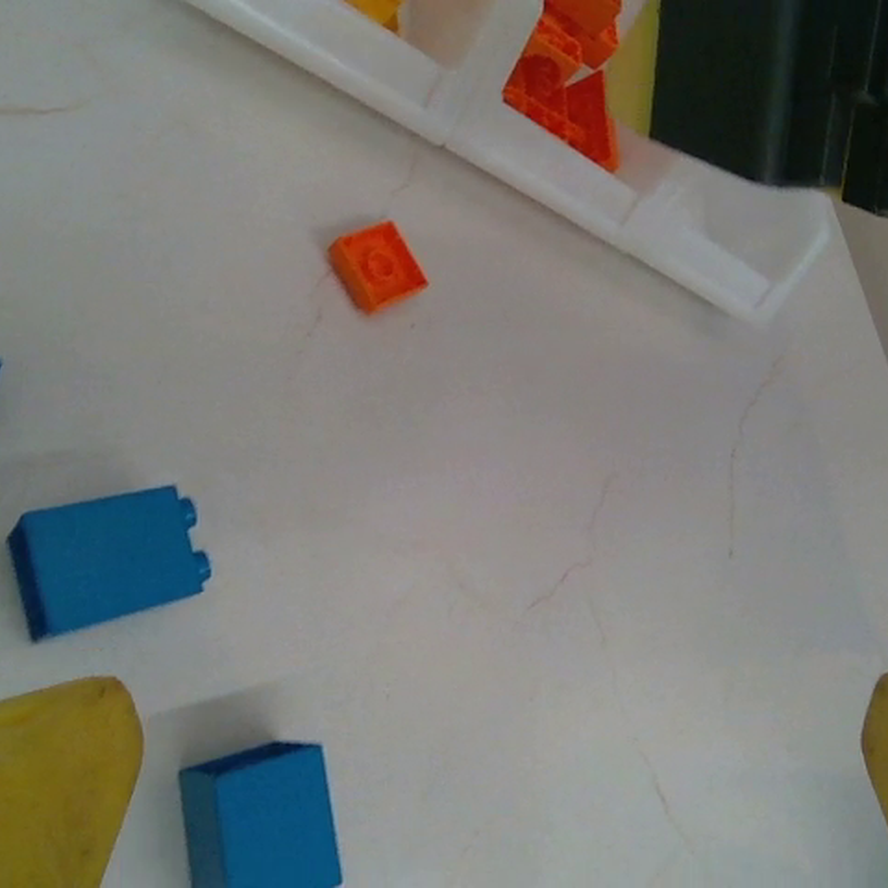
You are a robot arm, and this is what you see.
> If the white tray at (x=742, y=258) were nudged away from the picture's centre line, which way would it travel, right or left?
right
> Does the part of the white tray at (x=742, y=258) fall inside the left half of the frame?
no
